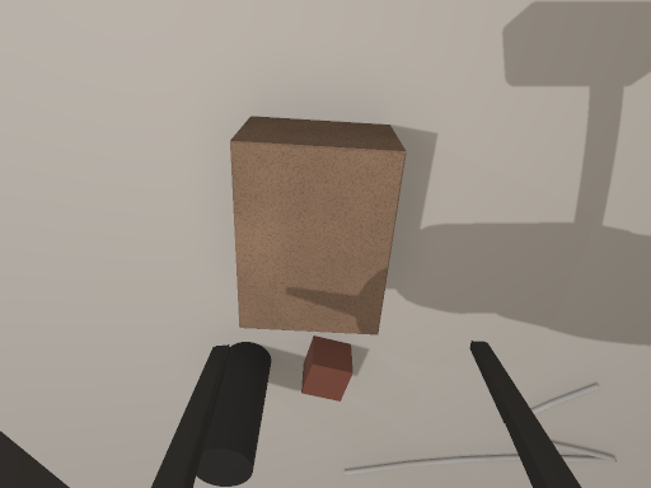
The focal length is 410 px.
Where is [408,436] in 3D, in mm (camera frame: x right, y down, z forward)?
(71, 163, 348)

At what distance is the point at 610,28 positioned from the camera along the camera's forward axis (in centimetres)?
20.3

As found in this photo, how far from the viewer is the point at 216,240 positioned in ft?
0.85

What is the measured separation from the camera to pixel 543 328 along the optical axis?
0.29 m

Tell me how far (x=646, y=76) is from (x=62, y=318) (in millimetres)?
386

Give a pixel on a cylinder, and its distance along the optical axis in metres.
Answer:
(237, 417), 0.243 metres

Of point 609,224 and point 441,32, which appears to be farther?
point 609,224

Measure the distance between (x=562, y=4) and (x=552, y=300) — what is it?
179 mm

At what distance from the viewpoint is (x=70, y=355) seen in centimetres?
30.6

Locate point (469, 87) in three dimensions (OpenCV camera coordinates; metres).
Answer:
(0.076, -0.083, 0.216)

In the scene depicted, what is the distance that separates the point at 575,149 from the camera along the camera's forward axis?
231 mm

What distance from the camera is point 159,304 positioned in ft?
0.93

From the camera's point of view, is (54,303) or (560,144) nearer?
(560,144)

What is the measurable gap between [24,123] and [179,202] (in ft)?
0.30

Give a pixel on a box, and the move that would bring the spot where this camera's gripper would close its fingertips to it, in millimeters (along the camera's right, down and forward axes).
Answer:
(314,223), offset (-15, -51, 28)

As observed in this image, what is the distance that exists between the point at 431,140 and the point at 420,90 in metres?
0.03

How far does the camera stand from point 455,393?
0.32 meters

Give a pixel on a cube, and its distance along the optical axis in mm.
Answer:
[327, 369], 273 mm

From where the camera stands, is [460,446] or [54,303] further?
[460,446]

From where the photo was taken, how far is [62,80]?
21.6cm
